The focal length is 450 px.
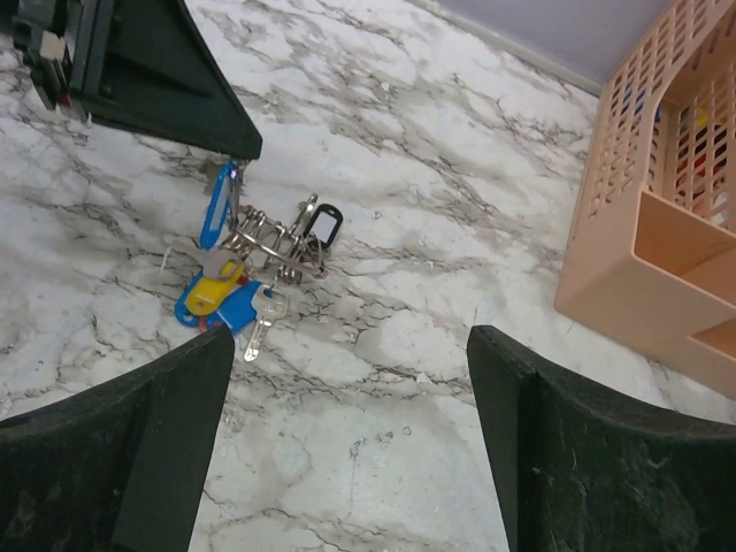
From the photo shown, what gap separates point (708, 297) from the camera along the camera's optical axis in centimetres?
28.2

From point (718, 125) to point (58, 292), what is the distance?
0.565 m

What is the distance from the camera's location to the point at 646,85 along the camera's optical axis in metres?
0.398

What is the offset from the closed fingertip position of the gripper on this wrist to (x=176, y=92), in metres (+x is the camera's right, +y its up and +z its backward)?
(-0.083, 0.104, -0.060)

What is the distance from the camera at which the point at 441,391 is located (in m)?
0.307

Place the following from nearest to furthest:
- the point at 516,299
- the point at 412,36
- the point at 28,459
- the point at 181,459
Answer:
1. the point at 28,459
2. the point at 181,459
3. the point at 516,299
4. the point at 412,36

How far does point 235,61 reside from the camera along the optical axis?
1.325ft

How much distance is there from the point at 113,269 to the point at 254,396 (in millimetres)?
126

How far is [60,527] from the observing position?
0.067 meters

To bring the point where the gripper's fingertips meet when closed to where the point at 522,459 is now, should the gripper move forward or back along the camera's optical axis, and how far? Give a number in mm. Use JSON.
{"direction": "back", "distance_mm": 48}

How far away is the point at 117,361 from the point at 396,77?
1.143 ft

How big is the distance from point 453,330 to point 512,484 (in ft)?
0.736

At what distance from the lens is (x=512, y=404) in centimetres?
10.8

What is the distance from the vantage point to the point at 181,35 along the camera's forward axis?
206mm

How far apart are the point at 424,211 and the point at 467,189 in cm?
5.0

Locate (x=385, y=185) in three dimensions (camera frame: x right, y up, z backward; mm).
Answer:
(13, 77, -377)

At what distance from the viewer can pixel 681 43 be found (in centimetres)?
37.8

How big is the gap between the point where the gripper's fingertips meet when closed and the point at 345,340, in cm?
16.2

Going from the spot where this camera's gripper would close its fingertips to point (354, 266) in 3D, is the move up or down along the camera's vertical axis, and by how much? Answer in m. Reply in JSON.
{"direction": "up", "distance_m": 0.027}

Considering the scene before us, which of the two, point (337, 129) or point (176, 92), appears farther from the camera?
point (337, 129)

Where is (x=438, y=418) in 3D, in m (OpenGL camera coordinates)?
(0.045, -0.092, -0.299)

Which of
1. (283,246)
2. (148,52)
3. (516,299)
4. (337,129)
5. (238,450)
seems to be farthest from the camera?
(337,129)

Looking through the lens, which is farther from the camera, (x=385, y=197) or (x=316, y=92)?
(x=316, y=92)

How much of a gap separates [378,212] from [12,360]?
0.849 feet

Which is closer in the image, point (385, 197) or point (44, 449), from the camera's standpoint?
point (44, 449)

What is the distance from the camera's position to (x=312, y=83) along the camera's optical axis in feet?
1.354

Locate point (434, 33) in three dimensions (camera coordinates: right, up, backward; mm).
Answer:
(69, 265, -488)
